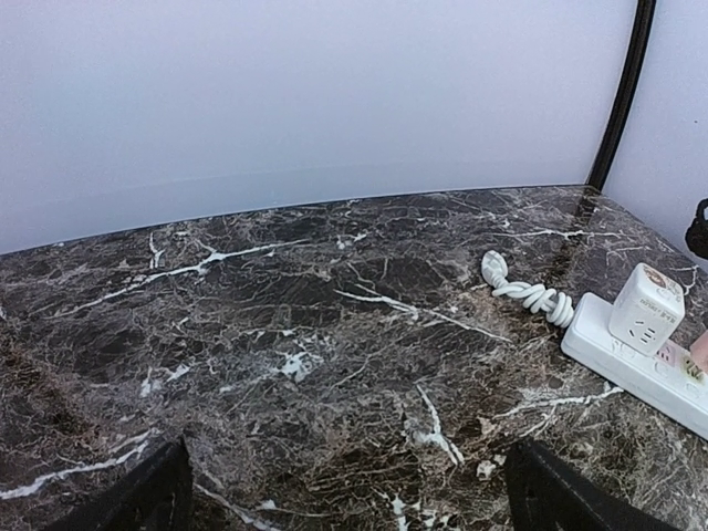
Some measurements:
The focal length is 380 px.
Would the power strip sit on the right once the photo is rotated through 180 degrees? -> no
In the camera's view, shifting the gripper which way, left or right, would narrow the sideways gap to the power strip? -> right
